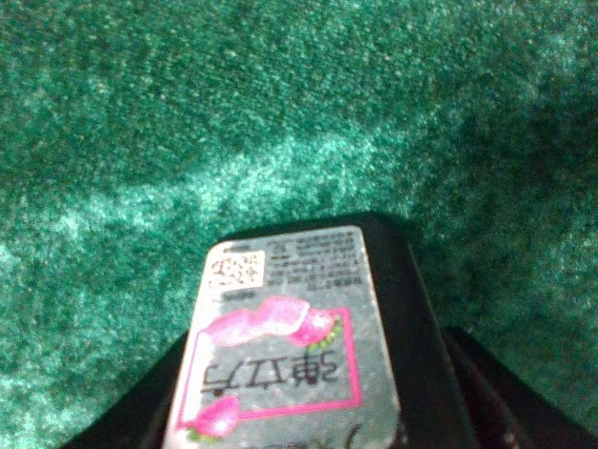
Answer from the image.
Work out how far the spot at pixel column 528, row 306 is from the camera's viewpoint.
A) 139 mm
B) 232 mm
A
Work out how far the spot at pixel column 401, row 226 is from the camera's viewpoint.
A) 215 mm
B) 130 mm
B
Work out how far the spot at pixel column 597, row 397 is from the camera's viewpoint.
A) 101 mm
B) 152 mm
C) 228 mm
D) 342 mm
B
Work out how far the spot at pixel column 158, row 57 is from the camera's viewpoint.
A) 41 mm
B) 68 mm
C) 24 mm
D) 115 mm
D
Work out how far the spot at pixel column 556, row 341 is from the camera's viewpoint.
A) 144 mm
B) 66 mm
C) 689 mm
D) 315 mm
A
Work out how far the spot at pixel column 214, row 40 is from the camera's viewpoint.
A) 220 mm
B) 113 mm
B
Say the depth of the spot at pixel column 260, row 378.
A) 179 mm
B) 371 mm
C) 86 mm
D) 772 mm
C
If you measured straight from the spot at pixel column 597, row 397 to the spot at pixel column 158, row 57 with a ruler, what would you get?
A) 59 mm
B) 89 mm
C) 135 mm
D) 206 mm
C
